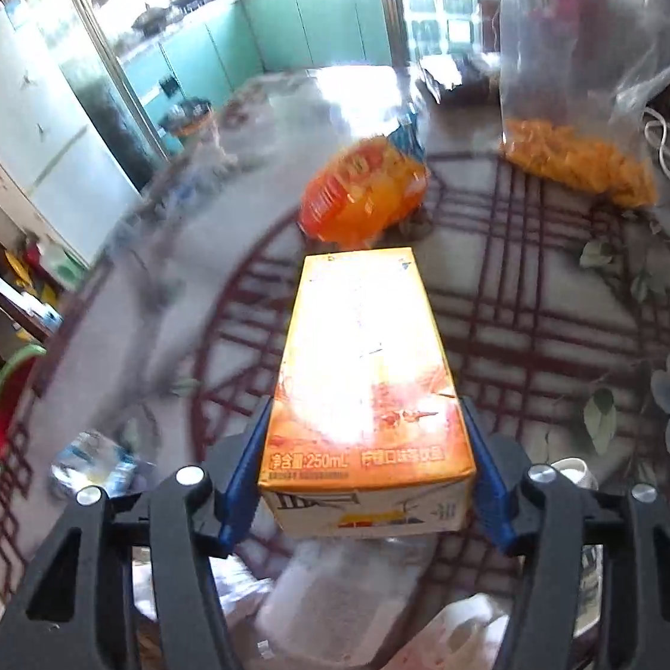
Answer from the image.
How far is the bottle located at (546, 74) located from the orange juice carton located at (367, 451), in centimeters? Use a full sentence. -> As the crow flies, the bottle located at (546, 74) to the orange juice carton located at (367, 451) is 34.4 cm.
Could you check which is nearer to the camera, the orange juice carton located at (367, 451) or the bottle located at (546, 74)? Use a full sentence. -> Of the two, the orange juice carton located at (367, 451) and the bottle located at (546, 74), the one nearest the camera is the orange juice carton.
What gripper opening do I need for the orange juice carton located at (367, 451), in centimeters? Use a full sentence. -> For the orange juice carton located at (367, 451), the width is 5.5 cm.
